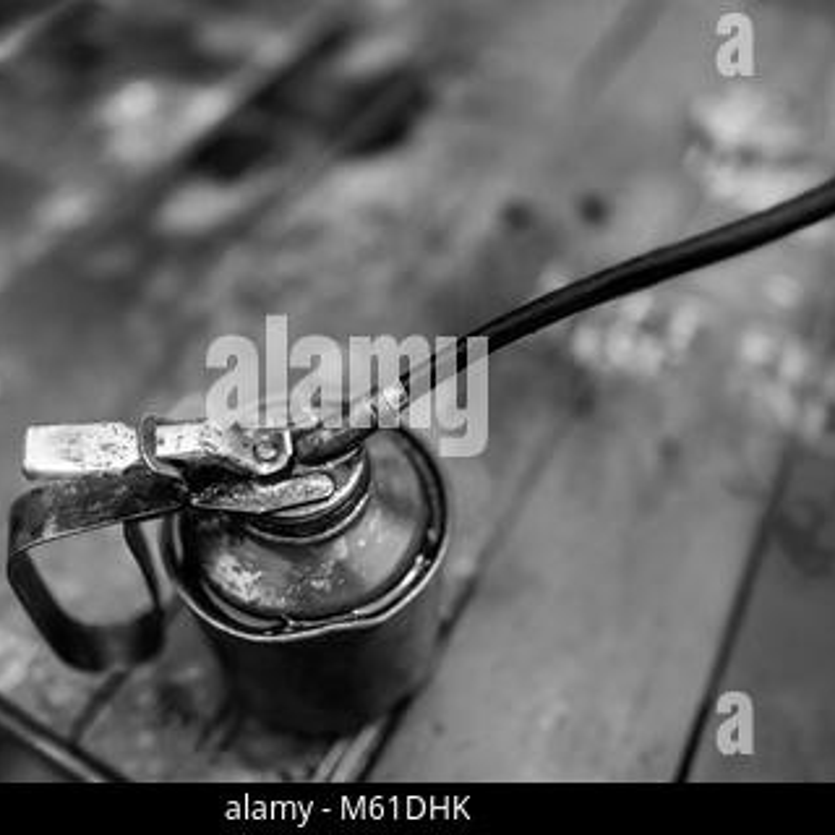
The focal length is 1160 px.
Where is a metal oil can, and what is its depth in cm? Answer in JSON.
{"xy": [254, 557], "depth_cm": 39.8}
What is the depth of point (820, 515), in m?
0.532
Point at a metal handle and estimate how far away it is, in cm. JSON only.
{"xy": [76, 520], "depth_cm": 37.1}
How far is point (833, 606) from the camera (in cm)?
50.5
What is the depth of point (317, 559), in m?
0.397
